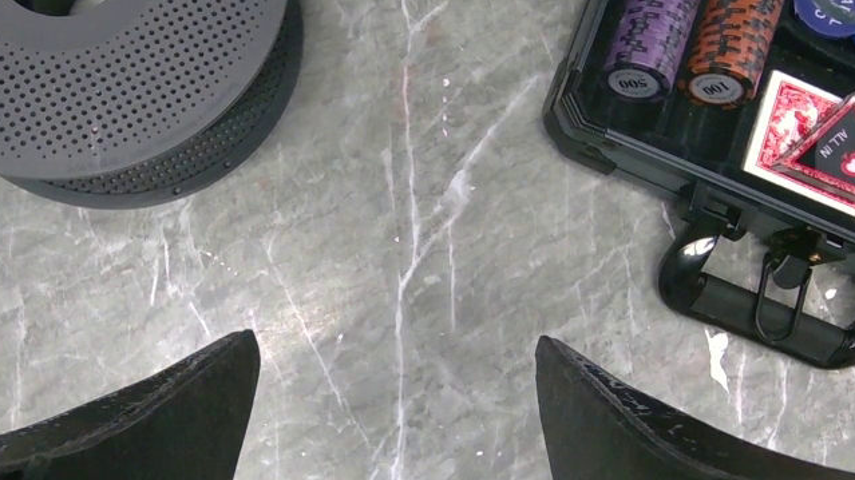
How far away from the fingertips is the dark round perforated spool at (43, 95)?
Answer: Roughly 204 millimeters.
Distance, please: fingertips to the black carry handle at (831, 346).
Answer: Roughly 293 millimeters.
How far forward, along the gripper's axis, is the case at (673, 142) from the tips of the jaws?
Answer: Roughly 160 millimeters.
can u tell if the case at (673, 142) is left or right of gripper
Answer: Right.
